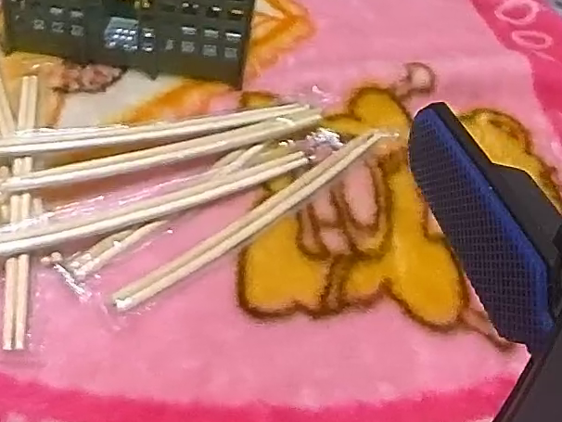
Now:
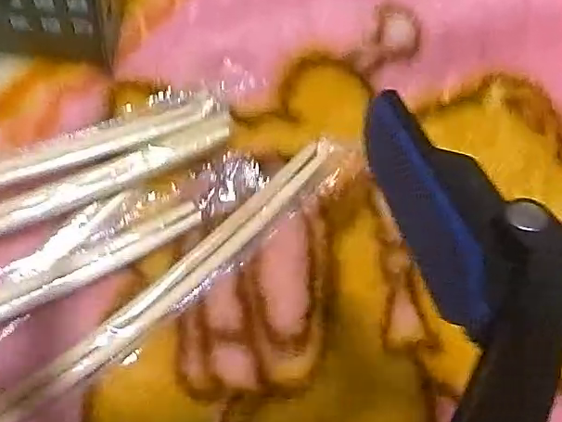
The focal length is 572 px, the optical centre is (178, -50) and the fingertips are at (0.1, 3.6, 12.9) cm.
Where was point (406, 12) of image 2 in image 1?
[426, 68]
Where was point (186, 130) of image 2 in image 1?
[299, 113]
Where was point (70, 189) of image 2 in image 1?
[227, 138]
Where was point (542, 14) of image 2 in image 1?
[514, 77]
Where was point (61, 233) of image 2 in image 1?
[221, 161]
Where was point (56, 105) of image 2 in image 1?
[206, 101]
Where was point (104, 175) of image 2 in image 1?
[249, 132]
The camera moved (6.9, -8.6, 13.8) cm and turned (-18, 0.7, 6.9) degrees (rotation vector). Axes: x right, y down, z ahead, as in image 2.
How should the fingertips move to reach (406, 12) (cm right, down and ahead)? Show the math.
In image 1: (426, 68)
Lens distortion: significant, but it mostly cancels in the depth
With the camera's turn undone = (426, 68) rotated by (18, -0.7, -6.9) degrees = (418, -143)
Disparity in y = -143 - 12 = -155 px
Pixels from centre = -143 - (-50) = -93 px
Depth = (focal length * move down - pixels from centre * move ahead) / disparity = (572 * (-8.6) - (-93) * 13.8) / (-155) = (-4919.2 - (-1283.4)) / (-155) = -3635.8 / (-155) = 23.5 cm
Right of the camera: about 10.0 cm
Down from the camera: about 2.7 cm
Offset = (right, down, depth) - fingertips = (10.0, 2.7, 23.5) - (0.1, 3.6, 12.9) = (9.9, -0.9, 10.6) cm
Between the fingers? no
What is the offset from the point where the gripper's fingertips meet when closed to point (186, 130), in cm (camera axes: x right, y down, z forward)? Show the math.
In image 1: (299, 113)
Lens distortion: small
With the camera's turn undone = (299, 113) rotated by (18, -0.7, -6.9) degrees = (295, -85)
Disparity in y = -85 - 130 = -215 px
Pixels from centre = -85 - (-50) = -35 px
Depth = (focal length * move down - pixels from centre * move ahead) / disparity = (572 * (-8.6) - (-35) * 13.8) / (-215) = (-4919.2 - (-483)) / (-215) = -4436.2 / (-215) = 20.6 cm
Right of the camera: about 0.3 cm
Down from the camera: about 6.7 cm
Offset = (right, down, depth) - fingertips = (0.3, 6.7, 20.6) - (0.1, 3.6, 12.9) = (0.2, 3.1, 7.7) cm
Between the fingers? no
